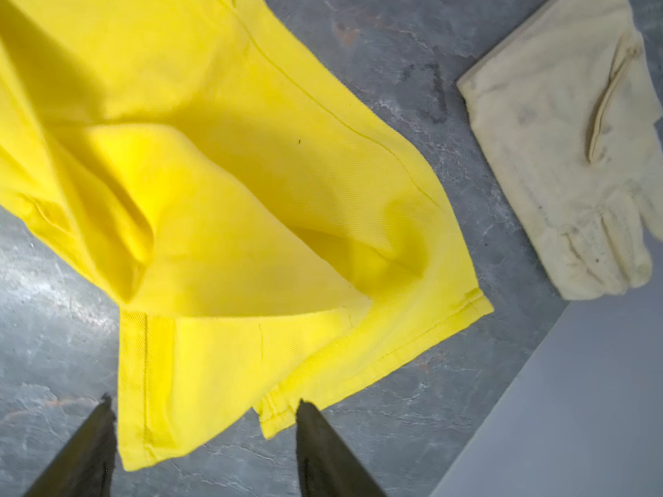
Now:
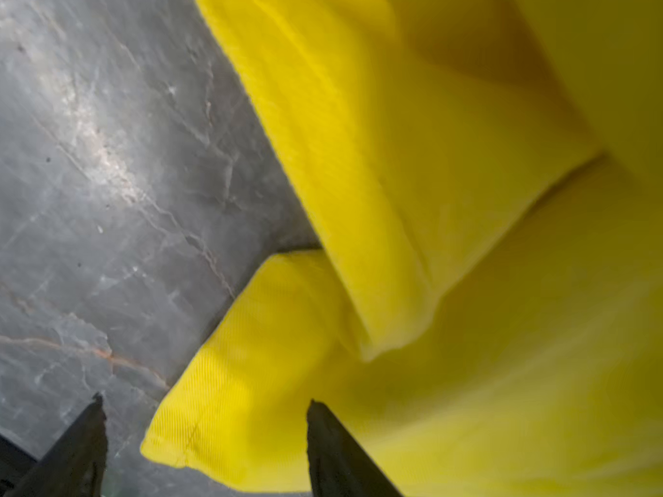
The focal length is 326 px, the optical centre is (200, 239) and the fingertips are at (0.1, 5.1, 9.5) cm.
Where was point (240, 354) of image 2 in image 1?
[142, 360]
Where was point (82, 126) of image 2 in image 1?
out of view
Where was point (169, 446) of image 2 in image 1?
[134, 450]
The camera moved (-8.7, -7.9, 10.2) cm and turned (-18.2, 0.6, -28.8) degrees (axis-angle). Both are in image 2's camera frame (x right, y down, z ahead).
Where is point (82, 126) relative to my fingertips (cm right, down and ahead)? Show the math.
In image 1: out of view, so can't triangulate
Estimated depth ~ 9.7 cm
Right of the camera ~ -3.5 cm
Down from the camera ~ -3.1 cm
From the fingertips = (right, down, depth) - fingertips = (-3.5, -3.1, 9.7) - (0.1, 5.1, 9.5) = (-3.6, -8.2, 0.2) cm
Between the fingers? no
